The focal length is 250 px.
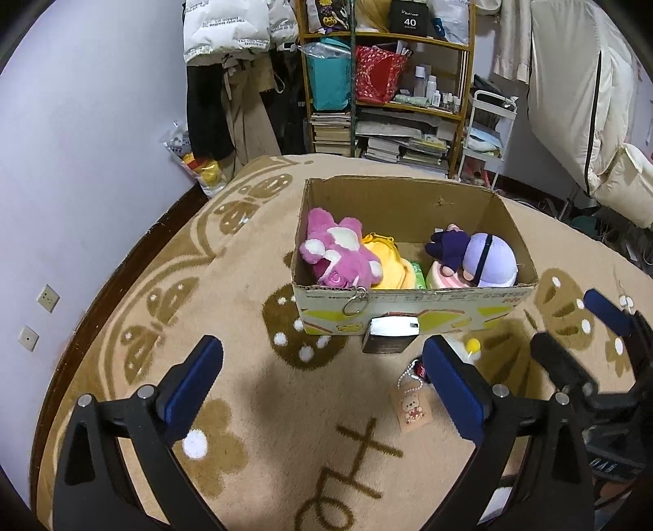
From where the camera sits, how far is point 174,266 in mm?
375

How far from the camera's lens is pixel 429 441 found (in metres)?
0.20

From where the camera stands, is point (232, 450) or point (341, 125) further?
point (341, 125)

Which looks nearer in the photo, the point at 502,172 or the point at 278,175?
the point at 278,175

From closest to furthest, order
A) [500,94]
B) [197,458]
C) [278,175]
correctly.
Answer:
1. [197,458]
2. [278,175]
3. [500,94]

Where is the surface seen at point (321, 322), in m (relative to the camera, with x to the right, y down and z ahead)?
(-0.002, 0.055, 0.247)

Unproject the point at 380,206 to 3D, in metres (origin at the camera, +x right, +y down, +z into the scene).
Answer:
(0.071, -0.075, 0.301)

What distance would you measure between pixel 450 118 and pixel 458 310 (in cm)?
101.7

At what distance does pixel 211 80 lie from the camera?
0.72 meters

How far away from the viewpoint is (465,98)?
0.72 metres

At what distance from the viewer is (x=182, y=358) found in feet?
0.86

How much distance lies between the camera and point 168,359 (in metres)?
0.26

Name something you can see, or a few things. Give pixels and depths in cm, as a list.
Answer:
- cardboard box [412, 310]: 21.8 cm
- rug [253, 392]: 24.2 cm

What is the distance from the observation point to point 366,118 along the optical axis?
99.3 cm

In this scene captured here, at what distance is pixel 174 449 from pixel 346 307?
0.831ft

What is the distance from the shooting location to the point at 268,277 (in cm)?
33.2

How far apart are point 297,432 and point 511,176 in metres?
1.59

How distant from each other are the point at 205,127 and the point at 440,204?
38.85 inches
